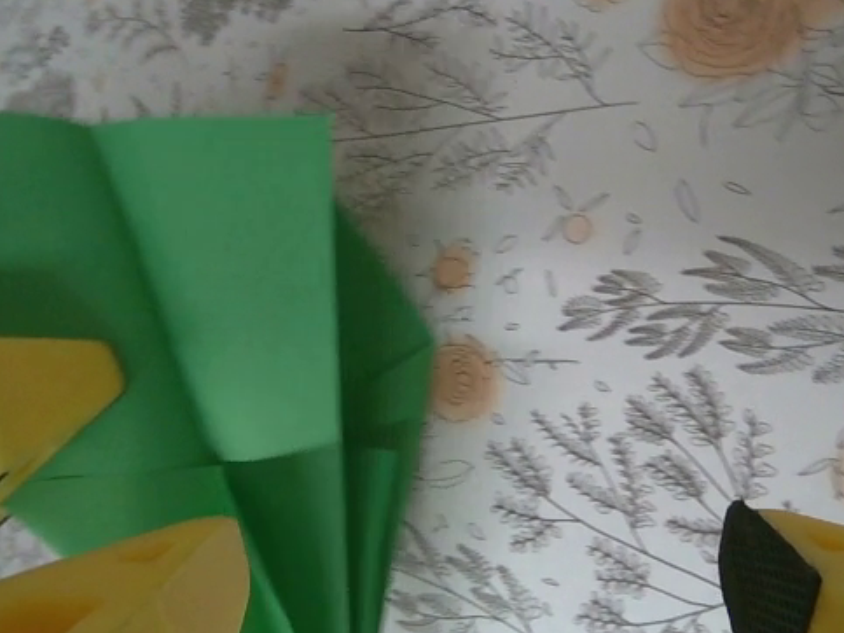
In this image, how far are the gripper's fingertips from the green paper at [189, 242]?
I estimate 13.4cm.
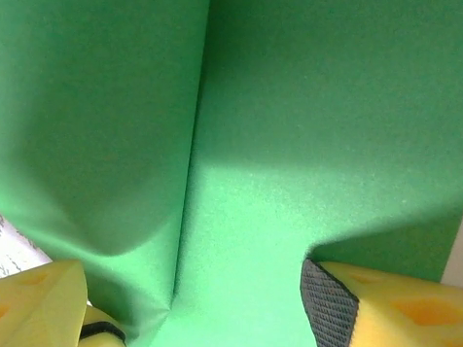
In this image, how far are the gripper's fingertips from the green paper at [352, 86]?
I estimate 5.7cm.
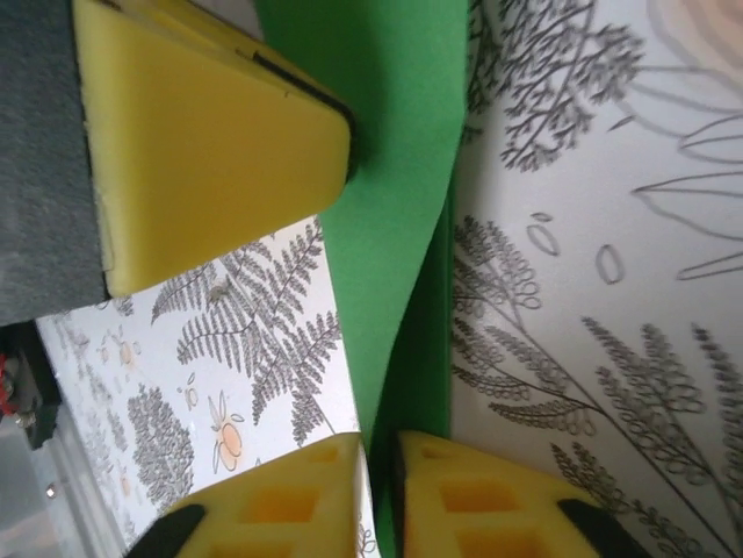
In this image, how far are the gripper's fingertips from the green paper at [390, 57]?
I estimate 7.6cm.
